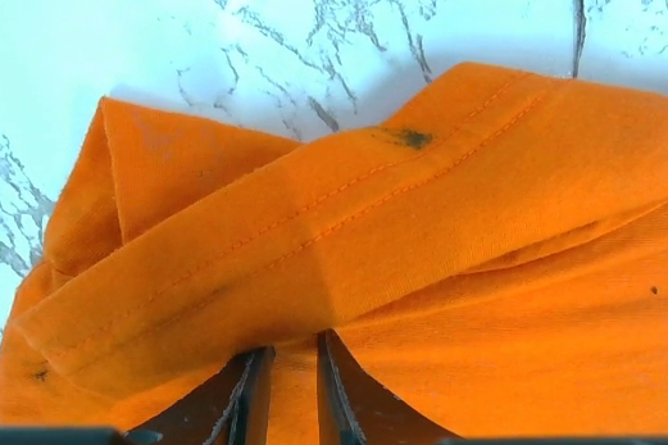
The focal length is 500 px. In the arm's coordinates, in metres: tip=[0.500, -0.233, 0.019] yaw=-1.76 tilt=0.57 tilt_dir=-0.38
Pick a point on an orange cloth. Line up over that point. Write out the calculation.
Orange cloth: at (495, 241)
Going straight down, the gripper lands at: (290, 341)
Offset right in the picture ≈ 0.047 m
Offset up in the picture ≈ 0.035 m
Picture right, in the arm's axes = (cos(yaw), sin(yaw)) = (cos(-1.76), sin(-1.76)) = (-0.188, -0.982)
Picture up, in the arm's axes = (-sin(yaw), cos(yaw)) = (0.982, -0.188)
Move = offset right * picture right + offset up * picture up = 0.047 * (-0.188, -0.982) + 0.035 * (0.982, -0.188) = (0.026, -0.053) m
Goal = tip + move = (0.500, -0.233) + (0.026, -0.053) = (0.526, -0.286) m
Length of the move = sqrt(0.026^2 + (-0.053)^2) = 0.059 m
Lined up before the move (within 0.02 m)? 0.059 >= 0.02, so no
